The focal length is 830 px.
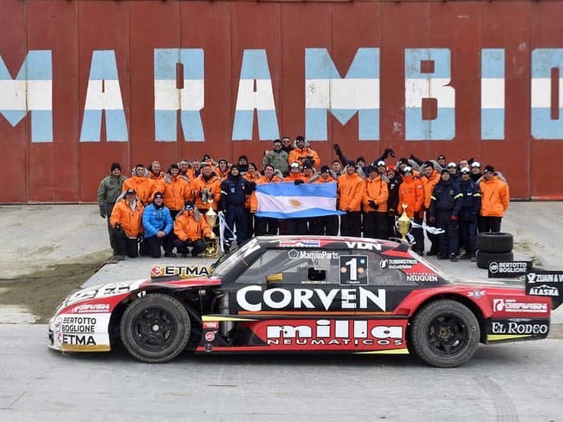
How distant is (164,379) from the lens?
8101 mm

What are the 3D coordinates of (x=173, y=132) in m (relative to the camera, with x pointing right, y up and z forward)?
(-3.01, 2.16, 23.11)

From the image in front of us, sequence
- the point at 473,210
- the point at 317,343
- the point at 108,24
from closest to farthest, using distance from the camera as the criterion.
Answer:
the point at 317,343 → the point at 473,210 → the point at 108,24

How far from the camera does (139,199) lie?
53.7 feet

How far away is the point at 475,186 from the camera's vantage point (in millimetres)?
15915

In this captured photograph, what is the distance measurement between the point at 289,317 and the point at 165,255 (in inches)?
312

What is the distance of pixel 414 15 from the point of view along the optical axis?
23.2m

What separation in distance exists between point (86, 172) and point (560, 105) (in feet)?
43.8

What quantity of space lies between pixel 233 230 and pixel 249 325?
794 cm

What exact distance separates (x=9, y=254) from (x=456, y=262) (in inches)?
363

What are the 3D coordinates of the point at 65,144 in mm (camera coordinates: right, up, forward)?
(-5957, 1834, 23069)

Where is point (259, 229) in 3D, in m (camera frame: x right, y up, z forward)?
(-0.45, -0.38, 16.97)

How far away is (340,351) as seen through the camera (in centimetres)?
868

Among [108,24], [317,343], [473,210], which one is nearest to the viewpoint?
[317,343]

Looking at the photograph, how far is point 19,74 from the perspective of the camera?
23.0 meters

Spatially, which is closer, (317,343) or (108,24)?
(317,343)

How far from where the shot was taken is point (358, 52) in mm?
23128

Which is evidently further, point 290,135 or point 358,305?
point 290,135

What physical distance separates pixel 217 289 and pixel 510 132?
16443 mm

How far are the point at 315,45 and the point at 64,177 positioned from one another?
787 centimetres

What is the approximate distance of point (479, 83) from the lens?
2322 centimetres

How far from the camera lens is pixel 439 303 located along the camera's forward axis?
346 inches

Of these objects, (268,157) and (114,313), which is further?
(268,157)
